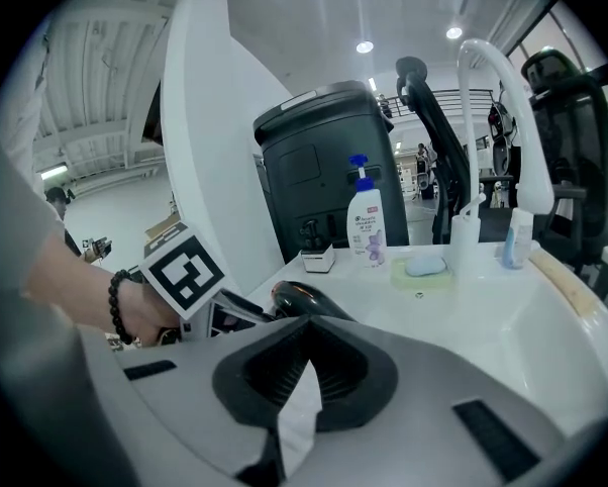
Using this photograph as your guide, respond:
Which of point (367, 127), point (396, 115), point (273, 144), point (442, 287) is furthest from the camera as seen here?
point (396, 115)

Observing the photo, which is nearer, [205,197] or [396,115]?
[205,197]

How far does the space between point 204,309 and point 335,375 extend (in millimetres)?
130

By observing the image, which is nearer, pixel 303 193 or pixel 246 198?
pixel 246 198

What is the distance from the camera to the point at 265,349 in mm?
65

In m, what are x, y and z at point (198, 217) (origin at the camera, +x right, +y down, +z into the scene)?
(-0.335, -0.081, 0.429)

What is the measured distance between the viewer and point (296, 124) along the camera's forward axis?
487mm

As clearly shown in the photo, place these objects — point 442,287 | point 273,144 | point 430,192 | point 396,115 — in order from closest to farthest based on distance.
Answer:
point 442,287 → point 273,144 → point 430,192 → point 396,115

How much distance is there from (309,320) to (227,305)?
3.98 inches

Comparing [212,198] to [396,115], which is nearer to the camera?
[212,198]

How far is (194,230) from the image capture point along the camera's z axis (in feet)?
0.417

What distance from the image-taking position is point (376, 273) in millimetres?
329

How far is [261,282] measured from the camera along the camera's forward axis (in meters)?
0.545

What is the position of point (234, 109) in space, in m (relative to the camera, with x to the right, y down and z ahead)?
(-0.270, -0.510, 0.446)

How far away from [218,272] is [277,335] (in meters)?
0.095

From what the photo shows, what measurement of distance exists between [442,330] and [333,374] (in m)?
0.213

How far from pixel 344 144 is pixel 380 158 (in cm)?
13.1

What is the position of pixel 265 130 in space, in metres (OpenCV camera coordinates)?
(-0.159, -0.448, 0.520)

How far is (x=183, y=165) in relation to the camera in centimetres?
38.2

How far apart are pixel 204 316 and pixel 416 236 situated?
2.384 m

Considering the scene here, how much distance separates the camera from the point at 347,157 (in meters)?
0.474

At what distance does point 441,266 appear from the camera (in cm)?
24.5

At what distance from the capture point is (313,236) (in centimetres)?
39.1
